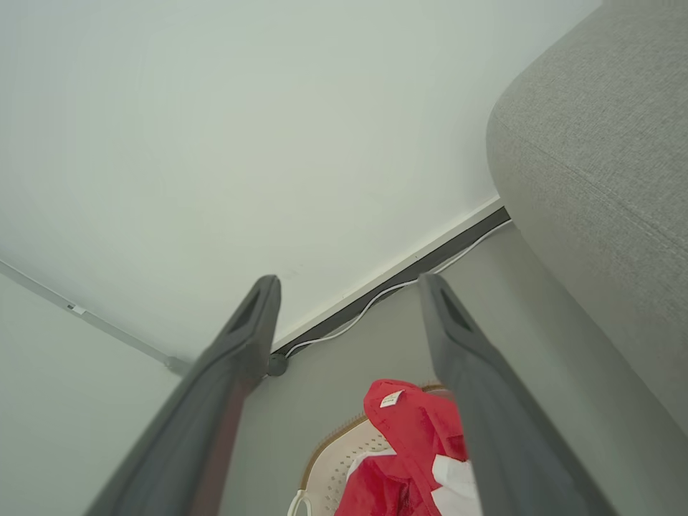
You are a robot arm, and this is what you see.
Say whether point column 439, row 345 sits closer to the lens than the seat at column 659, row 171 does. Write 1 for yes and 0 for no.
1
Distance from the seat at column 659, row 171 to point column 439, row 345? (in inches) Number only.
9.0
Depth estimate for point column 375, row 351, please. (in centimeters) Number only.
71.9
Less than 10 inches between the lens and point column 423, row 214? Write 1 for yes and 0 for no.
0
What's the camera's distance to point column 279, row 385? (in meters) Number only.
0.855
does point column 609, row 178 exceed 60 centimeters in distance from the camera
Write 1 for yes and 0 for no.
0
